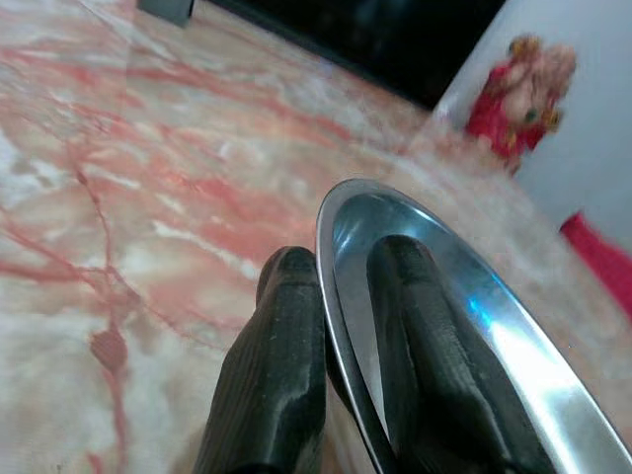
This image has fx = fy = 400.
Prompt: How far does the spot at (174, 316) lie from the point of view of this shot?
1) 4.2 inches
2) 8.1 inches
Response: 2)

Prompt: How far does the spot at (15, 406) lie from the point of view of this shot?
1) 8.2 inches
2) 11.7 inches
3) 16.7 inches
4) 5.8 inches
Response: 4)

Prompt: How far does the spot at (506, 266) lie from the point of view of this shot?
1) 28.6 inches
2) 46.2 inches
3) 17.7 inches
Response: 3)

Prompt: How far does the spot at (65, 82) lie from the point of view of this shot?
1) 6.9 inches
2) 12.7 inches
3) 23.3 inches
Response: 2)

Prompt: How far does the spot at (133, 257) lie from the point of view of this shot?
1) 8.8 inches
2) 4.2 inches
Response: 1)

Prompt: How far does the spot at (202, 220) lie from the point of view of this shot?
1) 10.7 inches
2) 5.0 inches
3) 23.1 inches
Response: 1)

